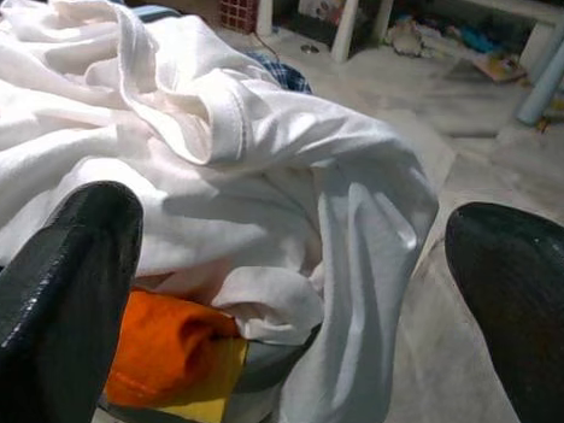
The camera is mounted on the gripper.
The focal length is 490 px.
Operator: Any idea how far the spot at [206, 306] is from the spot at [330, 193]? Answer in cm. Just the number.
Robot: 9
